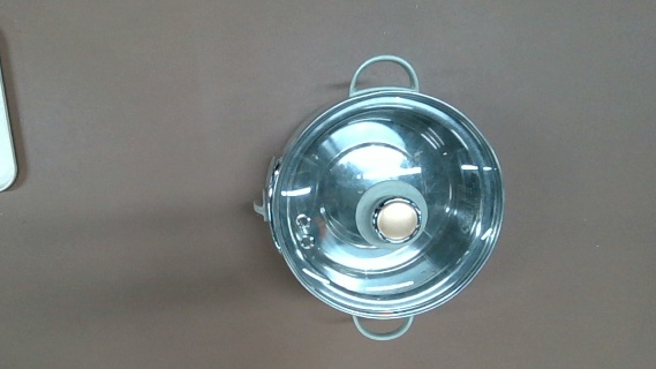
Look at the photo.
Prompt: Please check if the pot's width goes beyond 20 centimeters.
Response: Yes.

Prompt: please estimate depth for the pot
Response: Somewhere near 41.9 centimeters.

